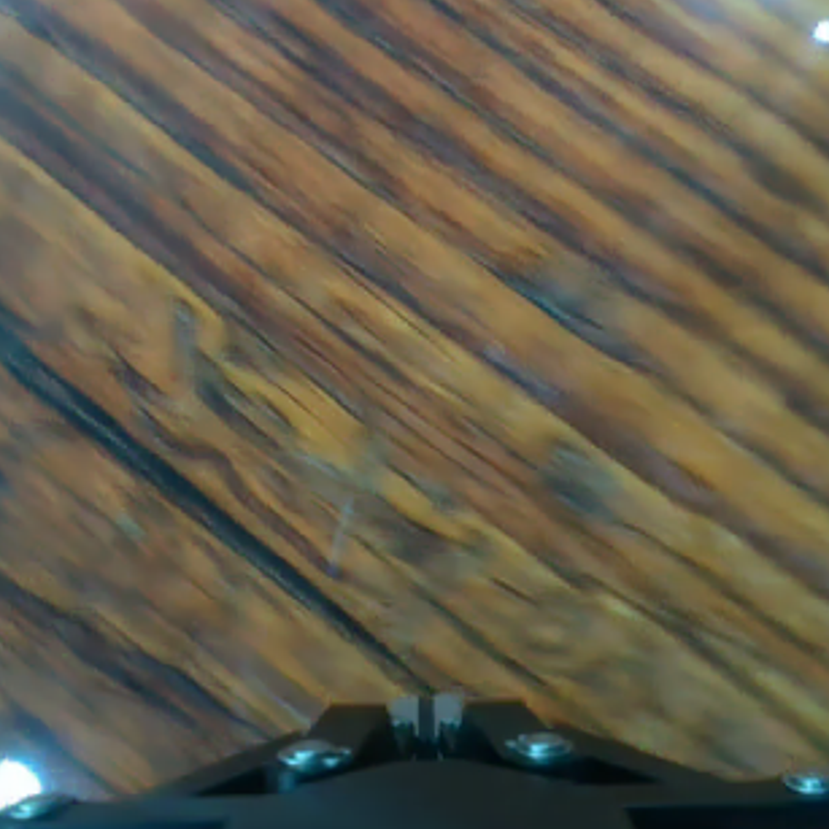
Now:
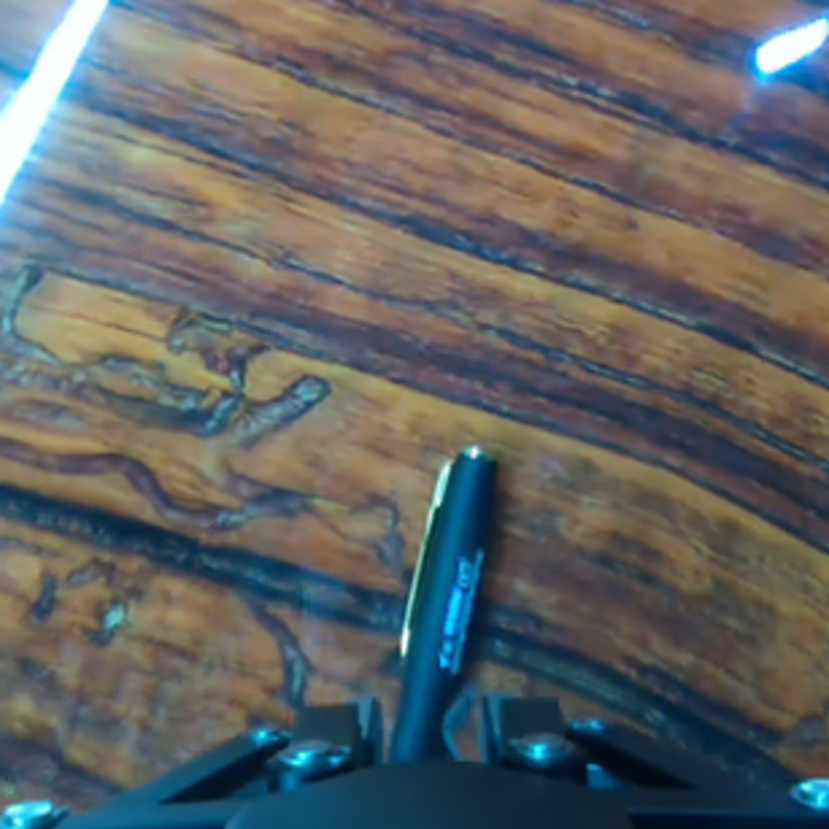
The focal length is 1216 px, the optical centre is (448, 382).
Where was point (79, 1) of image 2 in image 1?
out of view
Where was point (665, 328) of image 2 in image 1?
[5, 26]
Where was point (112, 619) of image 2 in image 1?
out of view
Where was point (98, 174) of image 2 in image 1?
out of view
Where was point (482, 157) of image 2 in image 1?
out of view
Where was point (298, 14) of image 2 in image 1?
out of view
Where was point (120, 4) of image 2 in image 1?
out of view
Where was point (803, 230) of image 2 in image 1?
out of view
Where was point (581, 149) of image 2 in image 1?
out of view
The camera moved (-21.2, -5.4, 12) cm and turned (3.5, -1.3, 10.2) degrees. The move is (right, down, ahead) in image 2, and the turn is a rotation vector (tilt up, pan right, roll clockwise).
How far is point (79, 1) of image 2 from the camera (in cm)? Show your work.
In image 1: out of view, so can't triangulate
Estimated depth ≈ 31.3 cm
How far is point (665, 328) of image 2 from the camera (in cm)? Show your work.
In image 1: (5, 26)
Lens distortion: small
Without the rotation = (5, 26) rotated by (-3.5, 1.3, -10.2) degrees = (-6, 187)
Shift in x = -6 - 665 = -671 px
Pixels from centre = -6 - 448 = -454 px
Depth = (focal length × move right - pixels from centre × move ahead) / shift = (1216 × (-21.2) - (-454) × 12) / (-671) = (-25779.2 - (-5448)) / (-671) = -20331.2 / (-671) = 30.3 cm
